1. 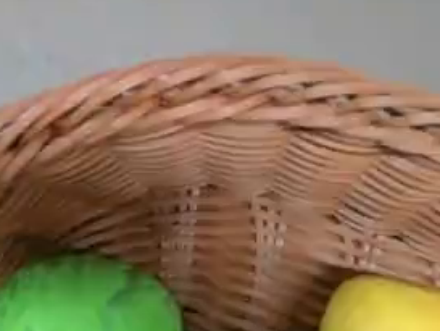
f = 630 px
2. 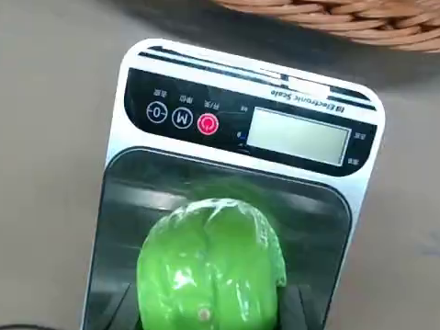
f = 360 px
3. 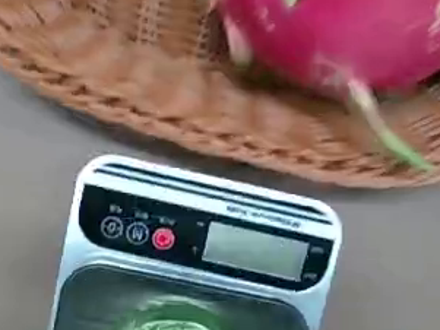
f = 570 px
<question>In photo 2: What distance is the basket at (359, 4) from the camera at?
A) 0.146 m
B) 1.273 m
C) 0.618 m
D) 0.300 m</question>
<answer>A) 0.146 m</answer>
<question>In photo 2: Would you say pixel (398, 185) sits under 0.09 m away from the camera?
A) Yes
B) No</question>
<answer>B) No</answer>
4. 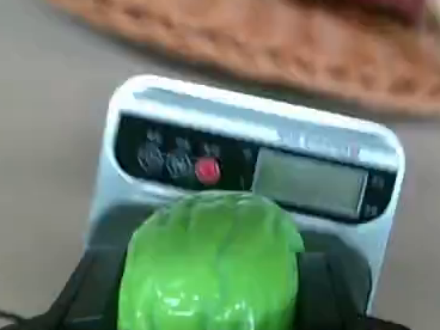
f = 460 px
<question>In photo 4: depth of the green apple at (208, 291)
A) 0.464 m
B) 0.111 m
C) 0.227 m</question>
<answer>B) 0.111 m</answer>
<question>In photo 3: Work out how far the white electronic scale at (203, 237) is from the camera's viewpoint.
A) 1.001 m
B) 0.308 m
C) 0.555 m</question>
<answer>B) 0.308 m</answer>
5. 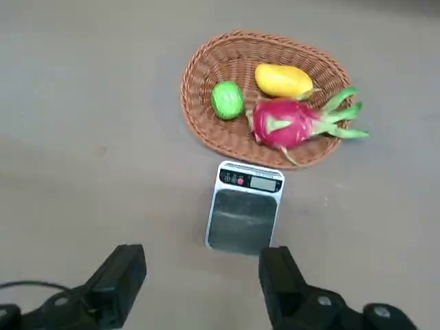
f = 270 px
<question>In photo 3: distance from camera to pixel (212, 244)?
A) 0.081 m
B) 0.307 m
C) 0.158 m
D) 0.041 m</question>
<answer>B) 0.307 m</answer>
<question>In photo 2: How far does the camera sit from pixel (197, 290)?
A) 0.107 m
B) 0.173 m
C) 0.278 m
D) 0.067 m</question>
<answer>A) 0.107 m</answer>
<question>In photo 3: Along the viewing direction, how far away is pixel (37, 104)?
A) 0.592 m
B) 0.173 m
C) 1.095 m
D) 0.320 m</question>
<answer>D) 0.320 m</answer>
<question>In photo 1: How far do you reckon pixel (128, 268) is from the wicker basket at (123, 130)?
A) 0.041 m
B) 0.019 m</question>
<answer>A) 0.041 m</answer>
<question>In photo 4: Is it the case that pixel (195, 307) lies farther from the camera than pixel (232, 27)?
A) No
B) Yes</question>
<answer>A) No</answer>
